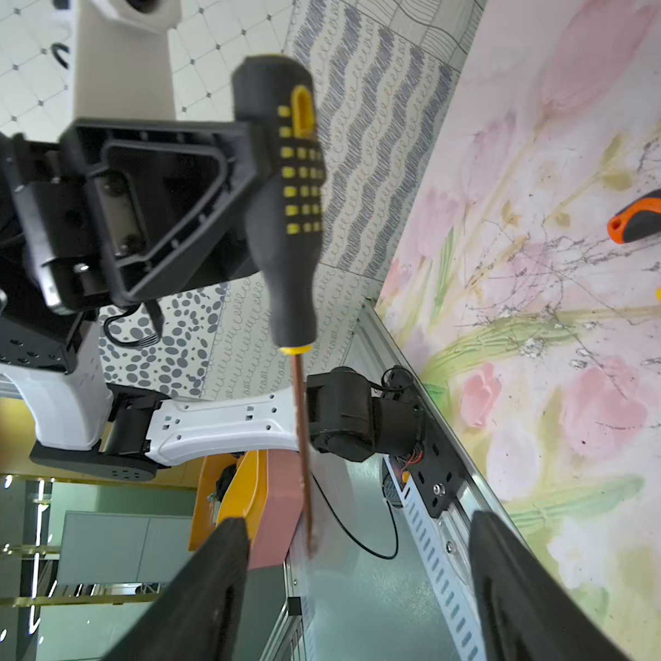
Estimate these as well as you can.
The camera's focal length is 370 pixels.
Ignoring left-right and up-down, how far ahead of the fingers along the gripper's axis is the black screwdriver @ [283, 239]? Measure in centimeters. 6.3 cm
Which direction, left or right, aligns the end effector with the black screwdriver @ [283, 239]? left
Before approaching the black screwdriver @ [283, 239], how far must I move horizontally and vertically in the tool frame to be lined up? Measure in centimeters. left: 2.5 cm and up: 5.5 cm
